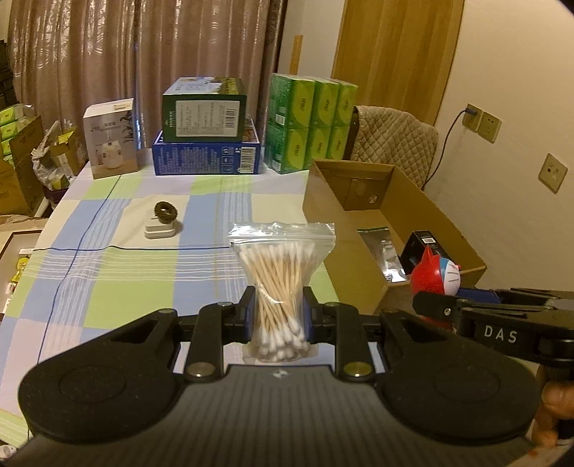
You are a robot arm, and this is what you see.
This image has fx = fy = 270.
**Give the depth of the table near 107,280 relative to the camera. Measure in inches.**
14.8 in

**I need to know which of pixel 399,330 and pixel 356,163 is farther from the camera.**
pixel 356,163

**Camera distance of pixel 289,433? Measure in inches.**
1.6 in

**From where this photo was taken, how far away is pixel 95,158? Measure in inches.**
22.0 in

